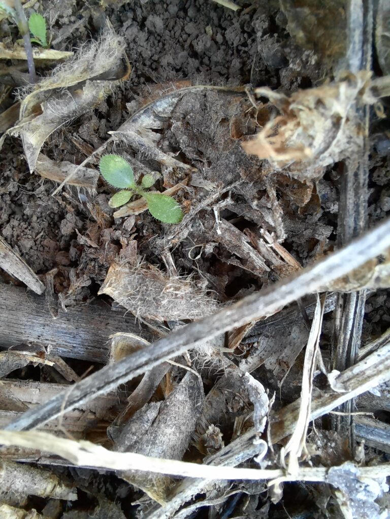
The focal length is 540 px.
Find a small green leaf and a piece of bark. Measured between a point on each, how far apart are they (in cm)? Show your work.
Small green leaf: pixel (163, 208), depth ≈ 16.0 cm
Piece of bark: pixel (162, 433), depth ≈ 16.1 cm
Difference in the image plane ≈ 6.7 cm
Depth difference = 16.1 - 16.0 = 0.1 cm
Total distance = sqrt(difference in the image plane^2 + depth difference^2) = sqrt(6.7^2 + 0.1^2) = 6.7 cm
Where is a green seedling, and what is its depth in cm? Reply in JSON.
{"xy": [130, 188], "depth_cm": 16.3}
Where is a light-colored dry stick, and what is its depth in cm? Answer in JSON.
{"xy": [305, 393], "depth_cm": 15.0}
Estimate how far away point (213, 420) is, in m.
0.17
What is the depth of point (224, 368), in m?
0.17
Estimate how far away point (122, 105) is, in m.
0.17
